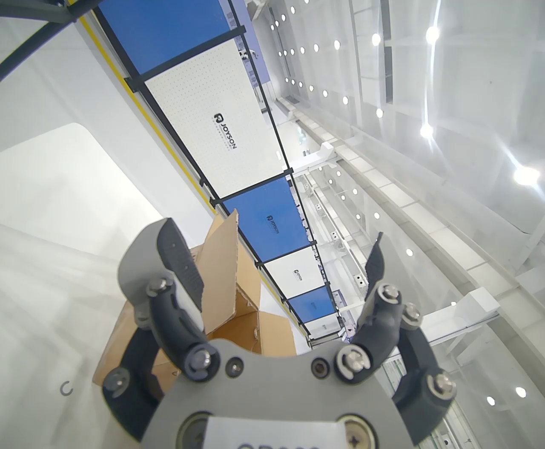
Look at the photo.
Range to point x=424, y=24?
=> roughly 9.8 feet
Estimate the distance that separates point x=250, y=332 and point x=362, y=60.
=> roughly 20.1 feet
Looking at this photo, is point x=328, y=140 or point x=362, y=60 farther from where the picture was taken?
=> point x=328, y=140
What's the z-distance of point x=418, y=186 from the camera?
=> roughly 16.9 feet
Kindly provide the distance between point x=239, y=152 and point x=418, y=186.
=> roughly 16.1 feet
